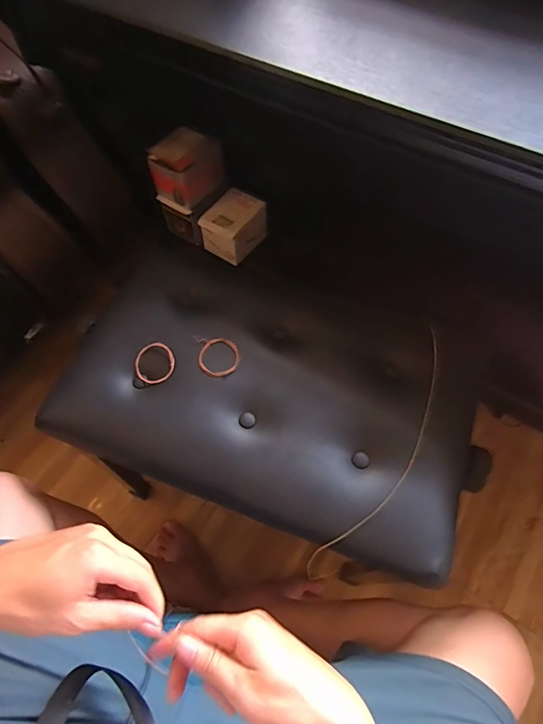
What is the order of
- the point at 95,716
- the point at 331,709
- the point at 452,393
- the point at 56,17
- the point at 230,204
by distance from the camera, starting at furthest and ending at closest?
1. the point at 230,204
2. the point at 56,17
3. the point at 452,393
4. the point at 95,716
5. the point at 331,709

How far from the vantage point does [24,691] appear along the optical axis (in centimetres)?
41.4

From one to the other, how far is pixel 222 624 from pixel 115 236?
119.6 centimetres

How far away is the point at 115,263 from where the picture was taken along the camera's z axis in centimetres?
129.8

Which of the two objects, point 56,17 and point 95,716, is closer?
point 95,716

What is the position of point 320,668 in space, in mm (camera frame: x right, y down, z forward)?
(35, 225, 313)

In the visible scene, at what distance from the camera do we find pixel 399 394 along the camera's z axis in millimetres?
587

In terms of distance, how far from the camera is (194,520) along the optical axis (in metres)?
1.00

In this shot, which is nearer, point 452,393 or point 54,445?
point 452,393

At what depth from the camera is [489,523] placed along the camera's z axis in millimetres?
1029

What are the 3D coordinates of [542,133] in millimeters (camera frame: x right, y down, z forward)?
(258, -219, 438)

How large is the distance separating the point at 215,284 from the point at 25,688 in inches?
22.45

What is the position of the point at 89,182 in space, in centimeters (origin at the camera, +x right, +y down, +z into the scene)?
(-50.9, -49.8, 116.3)

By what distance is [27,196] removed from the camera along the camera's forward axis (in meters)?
1.08

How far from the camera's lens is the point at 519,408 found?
1133mm

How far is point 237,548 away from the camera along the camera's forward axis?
967 mm

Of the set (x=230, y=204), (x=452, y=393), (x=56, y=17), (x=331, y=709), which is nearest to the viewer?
(x=331, y=709)

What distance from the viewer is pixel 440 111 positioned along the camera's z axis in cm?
45.5

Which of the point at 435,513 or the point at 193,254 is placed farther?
the point at 193,254

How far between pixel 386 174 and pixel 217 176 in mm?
496

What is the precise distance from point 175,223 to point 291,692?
1231mm

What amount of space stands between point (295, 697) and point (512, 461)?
3.326 ft

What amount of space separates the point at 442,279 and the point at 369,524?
25.63 inches
